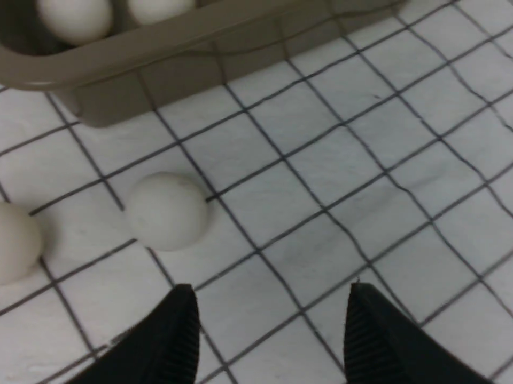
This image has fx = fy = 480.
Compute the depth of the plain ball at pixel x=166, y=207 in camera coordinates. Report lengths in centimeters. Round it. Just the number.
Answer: 24
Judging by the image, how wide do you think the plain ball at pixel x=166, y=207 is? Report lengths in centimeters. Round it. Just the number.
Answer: 4
